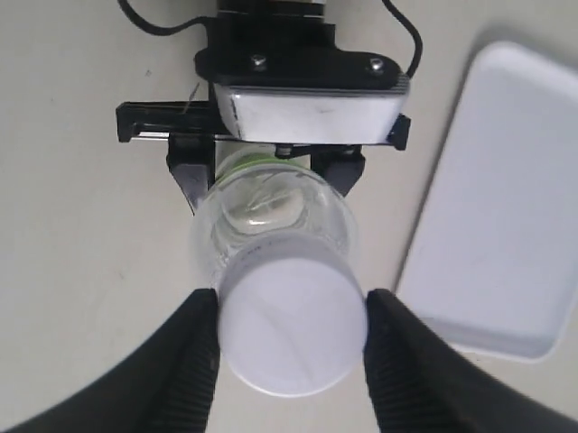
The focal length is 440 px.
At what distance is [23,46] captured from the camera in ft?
0.938

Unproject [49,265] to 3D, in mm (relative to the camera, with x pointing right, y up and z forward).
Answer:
(-167, -47, 314)

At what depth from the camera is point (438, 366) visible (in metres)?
0.077

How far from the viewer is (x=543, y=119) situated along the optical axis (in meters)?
0.419

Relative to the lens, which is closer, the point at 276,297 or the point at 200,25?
the point at 276,297

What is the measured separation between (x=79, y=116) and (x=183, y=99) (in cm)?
7.0

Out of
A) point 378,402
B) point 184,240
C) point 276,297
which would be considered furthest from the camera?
point 184,240

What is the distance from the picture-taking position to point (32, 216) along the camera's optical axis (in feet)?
1.001

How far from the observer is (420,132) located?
15.04 inches

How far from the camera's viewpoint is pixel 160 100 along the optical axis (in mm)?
315

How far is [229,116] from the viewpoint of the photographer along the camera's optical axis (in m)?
0.182

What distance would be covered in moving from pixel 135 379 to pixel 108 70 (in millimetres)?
274

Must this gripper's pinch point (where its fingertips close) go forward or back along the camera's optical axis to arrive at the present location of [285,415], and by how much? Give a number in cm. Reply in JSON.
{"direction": "back", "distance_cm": 2.6}

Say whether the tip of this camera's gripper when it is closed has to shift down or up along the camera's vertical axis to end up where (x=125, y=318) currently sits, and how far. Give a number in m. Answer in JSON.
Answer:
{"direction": "down", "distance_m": 0.057}

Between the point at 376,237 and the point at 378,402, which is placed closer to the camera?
the point at 378,402

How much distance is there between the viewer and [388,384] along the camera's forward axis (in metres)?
0.095

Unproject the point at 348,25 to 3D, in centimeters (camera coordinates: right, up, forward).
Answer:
(4.6, 13.3, 34.5)

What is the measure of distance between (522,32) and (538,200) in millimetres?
158

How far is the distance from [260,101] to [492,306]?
37.0 cm

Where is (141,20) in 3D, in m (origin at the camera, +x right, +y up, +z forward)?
(-0.098, 0.119, 0.299)

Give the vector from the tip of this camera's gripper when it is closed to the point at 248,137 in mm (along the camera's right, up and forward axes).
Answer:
(-18, 59, 66)

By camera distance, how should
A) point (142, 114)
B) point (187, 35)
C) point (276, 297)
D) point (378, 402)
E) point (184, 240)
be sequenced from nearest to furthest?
point (378, 402), point (276, 297), point (142, 114), point (187, 35), point (184, 240)

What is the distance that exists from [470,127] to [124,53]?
0.951 feet

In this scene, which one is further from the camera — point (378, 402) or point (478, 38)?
point (478, 38)

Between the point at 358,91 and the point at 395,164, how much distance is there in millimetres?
213

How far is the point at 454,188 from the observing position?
1.324 feet

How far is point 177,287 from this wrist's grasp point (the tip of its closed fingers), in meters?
0.243
